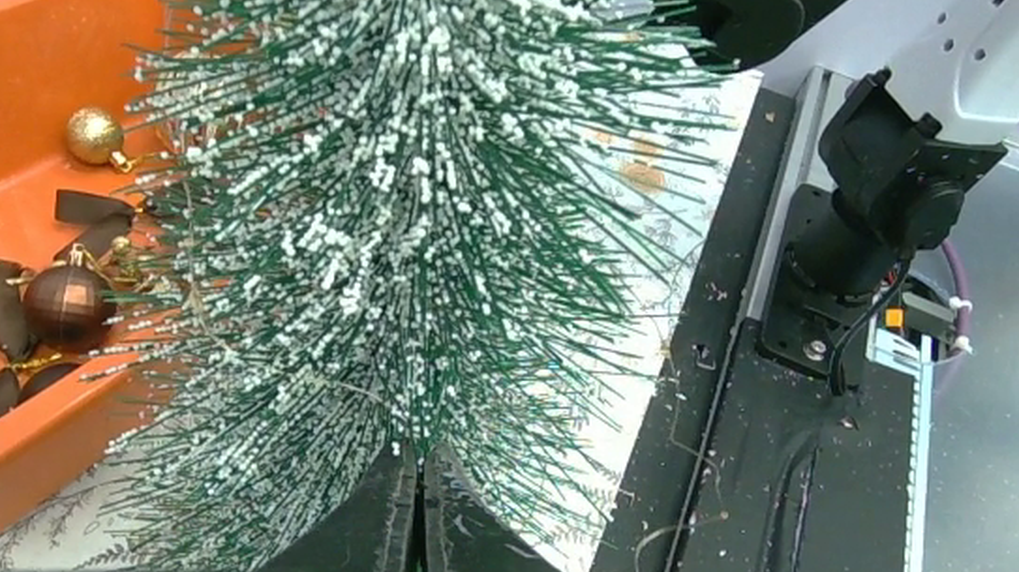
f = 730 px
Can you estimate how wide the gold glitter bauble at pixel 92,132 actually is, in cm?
3.6
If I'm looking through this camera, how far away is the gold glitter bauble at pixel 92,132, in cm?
49.1
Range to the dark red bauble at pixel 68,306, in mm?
394
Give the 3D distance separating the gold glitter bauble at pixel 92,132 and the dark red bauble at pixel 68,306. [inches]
6.4
